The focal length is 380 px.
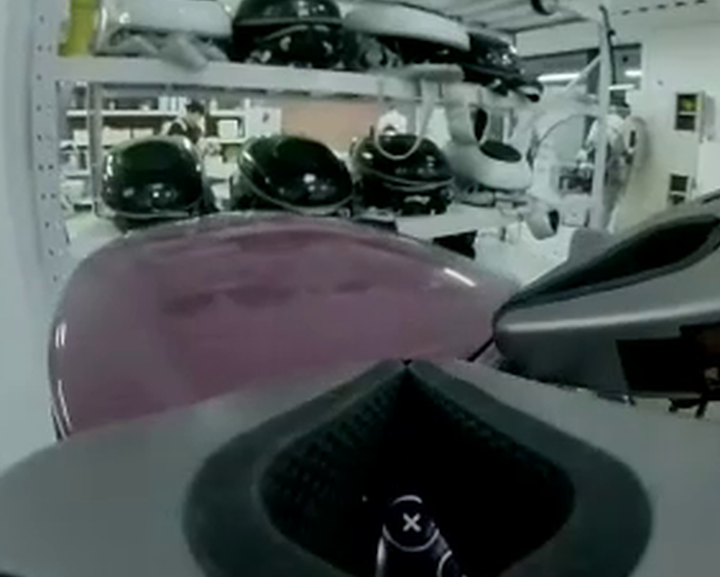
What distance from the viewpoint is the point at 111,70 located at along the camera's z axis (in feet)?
2.072

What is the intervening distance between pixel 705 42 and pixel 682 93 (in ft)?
2.291

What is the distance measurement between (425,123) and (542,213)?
0.639m

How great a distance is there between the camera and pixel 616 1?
112.98 inches

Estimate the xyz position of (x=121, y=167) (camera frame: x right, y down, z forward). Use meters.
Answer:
(-0.633, -0.282, 0.902)

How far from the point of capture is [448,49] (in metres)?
0.908

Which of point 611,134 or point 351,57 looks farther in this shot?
point 611,134

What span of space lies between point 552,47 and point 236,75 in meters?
5.441

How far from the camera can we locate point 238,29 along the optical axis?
0.789m

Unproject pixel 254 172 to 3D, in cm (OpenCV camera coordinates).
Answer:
(-31.0, -32.1, 105.8)

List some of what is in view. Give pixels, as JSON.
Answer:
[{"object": "lid", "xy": [254, 302]}]

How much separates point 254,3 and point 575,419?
3.432 feet

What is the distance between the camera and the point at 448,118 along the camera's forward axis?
1017 millimetres

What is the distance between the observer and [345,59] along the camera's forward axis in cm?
90.9

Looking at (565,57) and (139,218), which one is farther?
(565,57)

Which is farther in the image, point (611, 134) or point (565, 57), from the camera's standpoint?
point (565, 57)

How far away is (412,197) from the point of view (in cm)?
115.5

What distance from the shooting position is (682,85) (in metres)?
2.915
